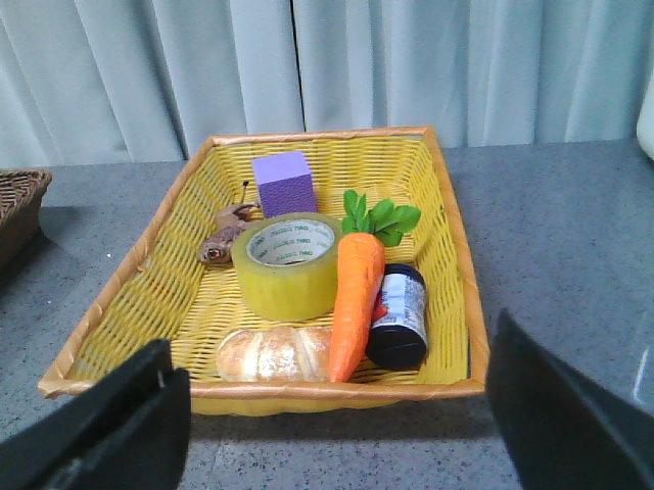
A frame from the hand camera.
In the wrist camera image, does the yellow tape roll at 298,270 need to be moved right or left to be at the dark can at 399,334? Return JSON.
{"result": "right"}
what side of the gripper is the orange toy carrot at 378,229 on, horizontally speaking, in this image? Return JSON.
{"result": "right"}
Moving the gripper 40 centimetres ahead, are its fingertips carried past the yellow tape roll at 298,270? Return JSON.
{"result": true}
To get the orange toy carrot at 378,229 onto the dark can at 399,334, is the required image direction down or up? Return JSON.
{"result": "down"}
